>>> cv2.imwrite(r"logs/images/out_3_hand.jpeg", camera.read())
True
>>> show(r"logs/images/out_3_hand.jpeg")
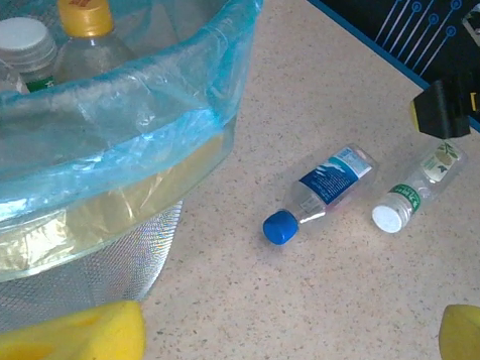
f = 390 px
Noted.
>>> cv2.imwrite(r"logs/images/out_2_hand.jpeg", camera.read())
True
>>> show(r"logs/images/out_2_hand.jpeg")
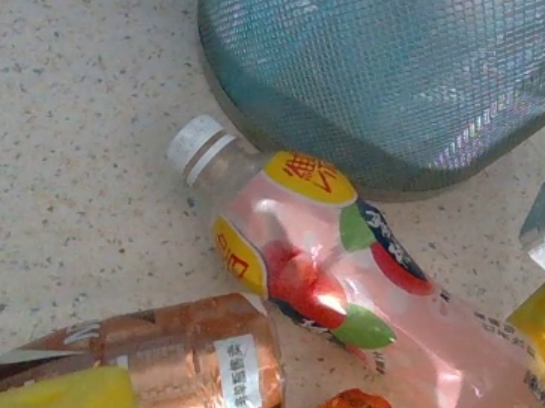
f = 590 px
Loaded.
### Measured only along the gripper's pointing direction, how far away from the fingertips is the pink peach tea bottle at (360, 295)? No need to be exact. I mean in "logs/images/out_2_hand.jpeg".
About 13 centimetres

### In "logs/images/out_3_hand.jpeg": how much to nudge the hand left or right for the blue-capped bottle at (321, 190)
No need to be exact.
3 centimetres right

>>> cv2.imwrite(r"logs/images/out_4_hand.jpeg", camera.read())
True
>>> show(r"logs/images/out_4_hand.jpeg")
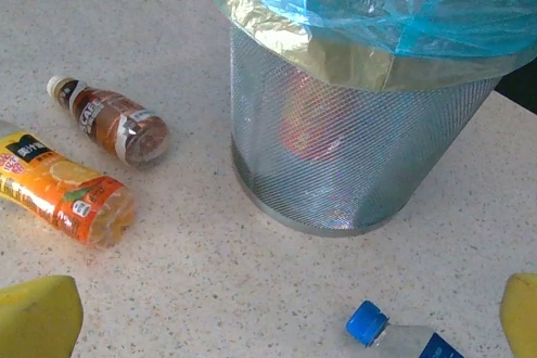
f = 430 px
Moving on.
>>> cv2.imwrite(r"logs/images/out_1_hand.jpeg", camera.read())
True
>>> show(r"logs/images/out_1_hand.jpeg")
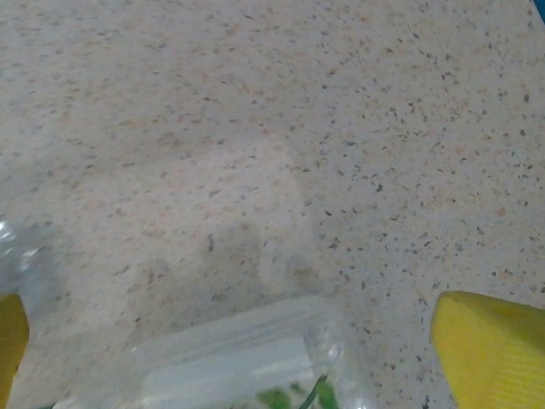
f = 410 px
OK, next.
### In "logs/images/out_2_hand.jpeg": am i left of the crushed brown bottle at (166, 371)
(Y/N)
N

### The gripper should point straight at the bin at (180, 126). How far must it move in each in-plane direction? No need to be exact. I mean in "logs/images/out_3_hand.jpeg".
4 centimetres left; 3 centimetres up

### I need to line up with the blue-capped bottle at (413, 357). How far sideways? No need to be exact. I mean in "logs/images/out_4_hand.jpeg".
9 centimetres right

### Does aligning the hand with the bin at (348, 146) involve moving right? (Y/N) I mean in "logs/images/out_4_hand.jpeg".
Y

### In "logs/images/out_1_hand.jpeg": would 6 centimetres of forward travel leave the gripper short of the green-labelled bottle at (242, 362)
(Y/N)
N

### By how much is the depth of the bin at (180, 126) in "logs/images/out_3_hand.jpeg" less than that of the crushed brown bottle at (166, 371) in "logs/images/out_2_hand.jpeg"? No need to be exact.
7 centimetres

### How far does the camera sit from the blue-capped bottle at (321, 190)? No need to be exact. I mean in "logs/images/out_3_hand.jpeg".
About 41 centimetres

